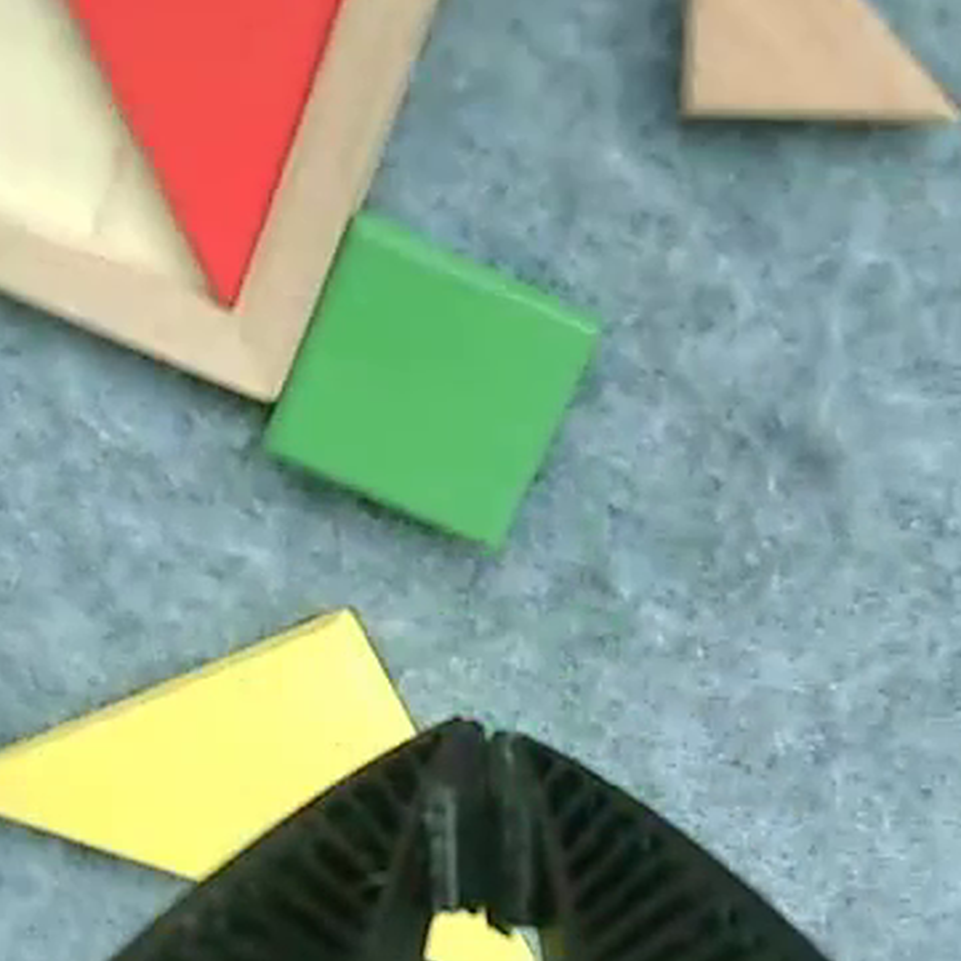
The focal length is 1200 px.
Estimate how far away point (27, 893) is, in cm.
19.6
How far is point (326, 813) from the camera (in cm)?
10.6
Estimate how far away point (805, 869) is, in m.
0.19
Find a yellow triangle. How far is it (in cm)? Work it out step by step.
Position in the image: (206, 757)
Opposite edges: (54, 832), (396, 690)
Size in pixels = sqrt((396 - 54)^2 + (832 - 690)^2) = 370 px
Real size: about 5.7 cm
Depth = focal length * real size / size in pixels = 1200 * 5.7 / 370 = 18.5 cm
